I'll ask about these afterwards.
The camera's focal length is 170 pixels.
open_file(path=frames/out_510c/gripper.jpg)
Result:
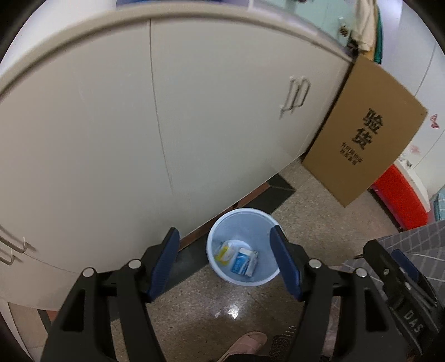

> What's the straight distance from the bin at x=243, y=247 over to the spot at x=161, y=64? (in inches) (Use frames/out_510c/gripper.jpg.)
About 27.6 inches.
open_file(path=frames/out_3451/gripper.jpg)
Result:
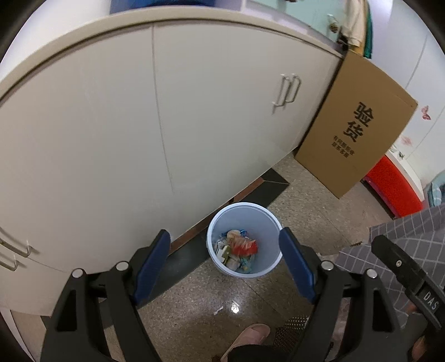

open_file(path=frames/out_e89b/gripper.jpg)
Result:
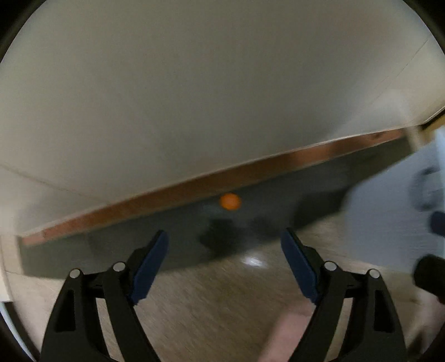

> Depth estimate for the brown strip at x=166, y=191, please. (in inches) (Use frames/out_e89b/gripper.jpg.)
About 10.1 inches.
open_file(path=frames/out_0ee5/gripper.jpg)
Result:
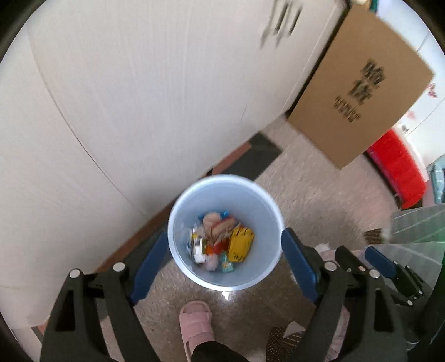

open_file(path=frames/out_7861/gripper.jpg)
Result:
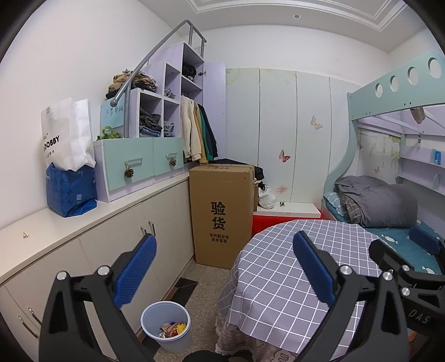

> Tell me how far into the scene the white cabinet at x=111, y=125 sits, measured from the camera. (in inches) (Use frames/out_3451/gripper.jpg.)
Estimated at 7.0 inches.
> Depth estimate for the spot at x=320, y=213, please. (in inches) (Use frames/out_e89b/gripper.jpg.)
10.5 inches or so.
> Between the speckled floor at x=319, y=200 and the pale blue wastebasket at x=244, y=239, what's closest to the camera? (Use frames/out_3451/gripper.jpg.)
The pale blue wastebasket is the nearer one.
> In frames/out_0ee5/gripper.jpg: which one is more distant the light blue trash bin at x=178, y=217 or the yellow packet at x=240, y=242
The yellow packet.
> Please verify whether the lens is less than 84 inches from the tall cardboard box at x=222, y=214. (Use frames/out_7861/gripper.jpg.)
yes
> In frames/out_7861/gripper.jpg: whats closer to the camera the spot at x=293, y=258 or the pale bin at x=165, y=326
Should be the spot at x=293, y=258.
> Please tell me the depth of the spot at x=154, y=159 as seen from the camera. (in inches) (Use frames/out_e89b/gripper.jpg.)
It's about 6.3 inches away.
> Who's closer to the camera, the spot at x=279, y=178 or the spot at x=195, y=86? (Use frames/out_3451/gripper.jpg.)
The spot at x=195, y=86 is nearer the lens.
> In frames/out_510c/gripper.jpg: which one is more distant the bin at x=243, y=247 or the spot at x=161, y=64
Looks like the bin at x=243, y=247.
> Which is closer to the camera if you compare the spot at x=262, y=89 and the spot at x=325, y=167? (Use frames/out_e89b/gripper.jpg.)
The spot at x=262, y=89 sits closer.
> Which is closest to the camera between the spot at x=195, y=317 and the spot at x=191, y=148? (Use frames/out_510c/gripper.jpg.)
The spot at x=191, y=148 is nearer the lens.
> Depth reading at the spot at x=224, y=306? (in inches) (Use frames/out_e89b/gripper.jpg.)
The spot at x=224, y=306 sits about 9.0 inches away.
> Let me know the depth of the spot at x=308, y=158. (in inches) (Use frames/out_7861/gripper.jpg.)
64.6 inches.
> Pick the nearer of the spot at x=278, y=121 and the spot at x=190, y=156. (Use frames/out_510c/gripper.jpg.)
Looks like the spot at x=190, y=156.
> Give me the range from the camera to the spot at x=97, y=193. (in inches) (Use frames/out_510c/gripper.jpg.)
About 8.8 inches from the camera.
